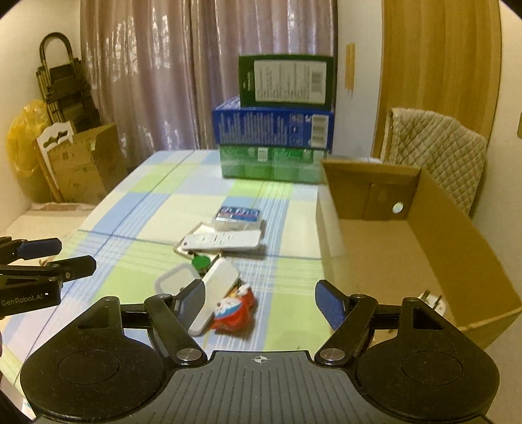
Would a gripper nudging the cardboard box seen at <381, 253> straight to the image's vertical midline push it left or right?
left
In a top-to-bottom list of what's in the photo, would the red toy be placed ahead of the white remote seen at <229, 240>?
no
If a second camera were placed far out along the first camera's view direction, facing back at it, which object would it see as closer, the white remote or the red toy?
the white remote
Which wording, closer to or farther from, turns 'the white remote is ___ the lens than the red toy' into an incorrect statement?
closer to
